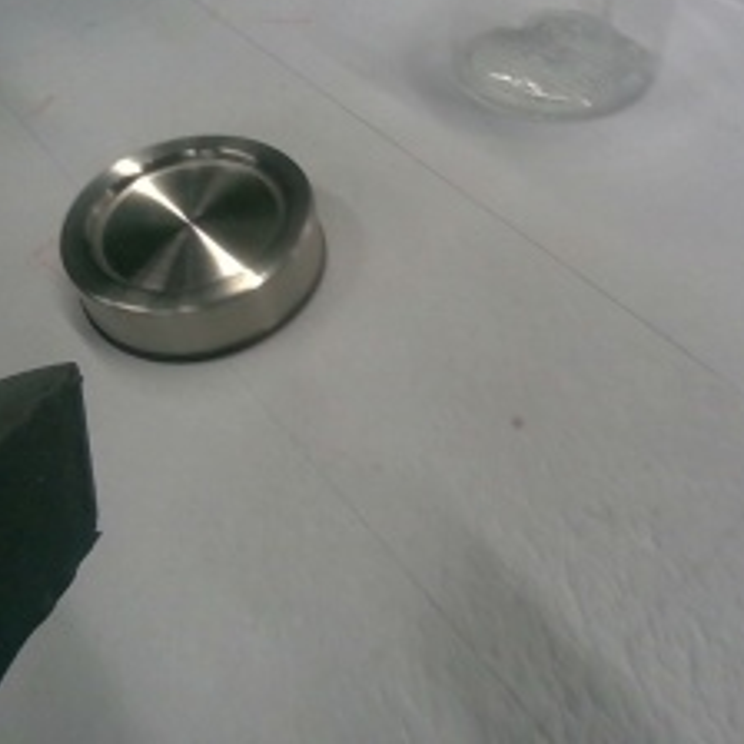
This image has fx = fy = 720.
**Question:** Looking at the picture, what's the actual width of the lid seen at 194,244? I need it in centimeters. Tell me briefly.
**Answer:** In reality, the lid seen at 194,244 is 6.6 centimetres wide.

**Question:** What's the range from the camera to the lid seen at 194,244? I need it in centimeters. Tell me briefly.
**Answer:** The distance from the camera to the lid seen at 194,244 is 19.7 centimetres.

